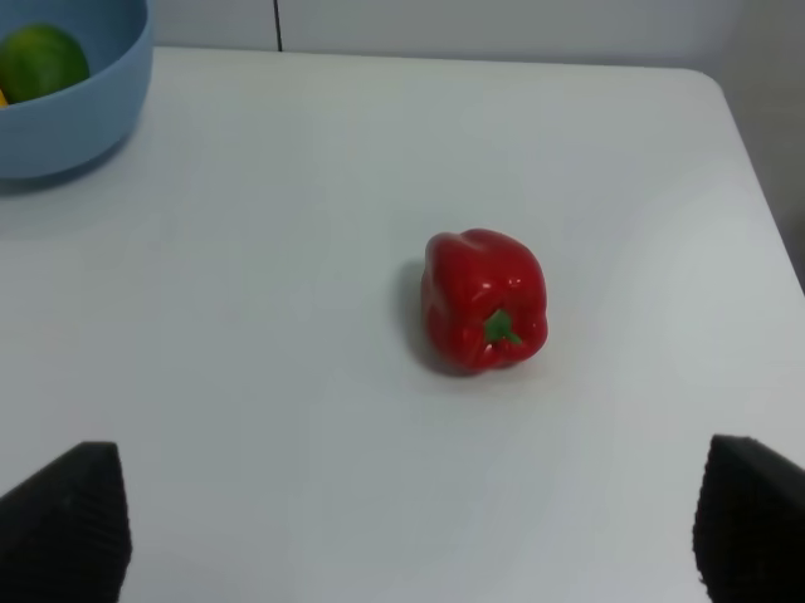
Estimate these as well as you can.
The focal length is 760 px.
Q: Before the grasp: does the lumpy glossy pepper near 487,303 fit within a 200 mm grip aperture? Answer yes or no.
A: Yes
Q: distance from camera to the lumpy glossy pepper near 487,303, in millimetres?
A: Looks like 424 mm.
